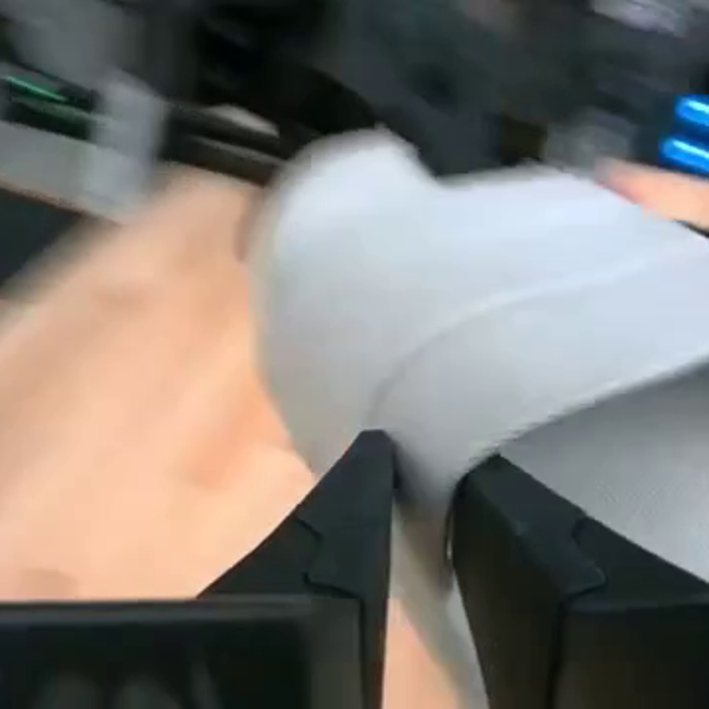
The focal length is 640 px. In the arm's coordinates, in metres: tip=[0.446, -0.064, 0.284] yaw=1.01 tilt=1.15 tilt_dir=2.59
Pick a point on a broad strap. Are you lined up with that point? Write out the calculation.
Broad strap: at (424, 444)
Where the gripper would land if lowered straight down: (433, 459)
Gap right in the image ~ -0.003 m
Gap up in the image ~ -0.004 m
Image right, in the arm's axes = (cos(yaw), sin(yaw)) = (cos(1.01), sin(1.01)) = (0.532, 0.847)
Image up, in the arm's axes = (-sin(yaw), cos(yaw)) = (-0.847, 0.532)
Move = gap right * image right + gap up * image up = -0.003 * (0.532, 0.847) + (-0.004) * (-0.847, 0.532) = (0.002, -0.005) m
Goal = tip + move = (0.446, -0.064) + (0.002, -0.005) = (0.448, -0.069) m
Length of the move = sqrt(0.002**2 + (-0.005)**2) = 0.005 m
Lined up (within 0.02 m)? 0.005 < 0.02, so yes
